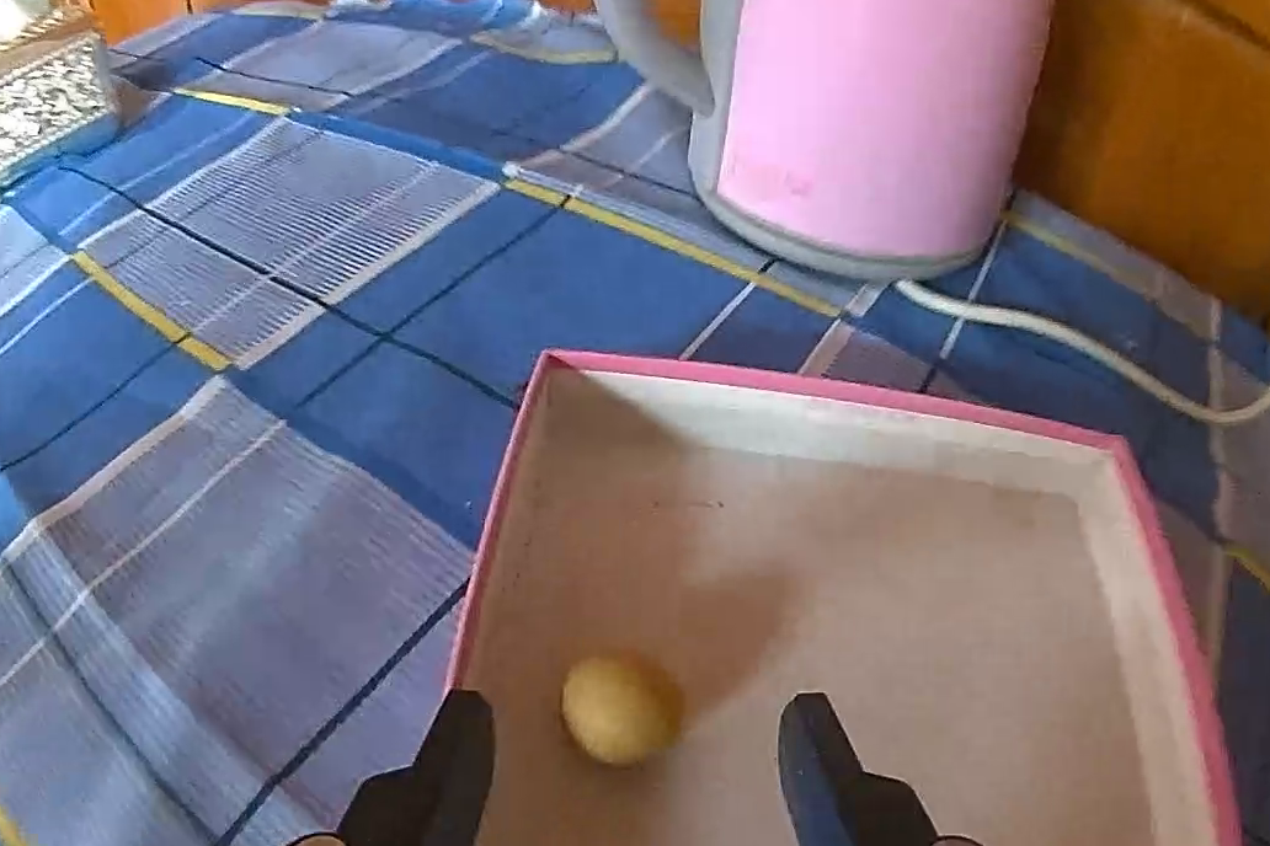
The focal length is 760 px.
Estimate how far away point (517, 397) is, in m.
0.238
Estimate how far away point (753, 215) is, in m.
0.283
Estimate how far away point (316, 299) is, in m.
0.266
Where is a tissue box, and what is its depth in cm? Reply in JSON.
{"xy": [60, 111], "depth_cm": 32.9}
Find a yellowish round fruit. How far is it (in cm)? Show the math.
Location: (622, 705)
Endpoints: (561, 709), (683, 709)
Span in pixels = 683 - 561 = 122 px
Physical span ≈ 2.6 cm
Depth = focal length × physical span / span in pixels = 760 × 2.6 / 122 = 16.2 cm
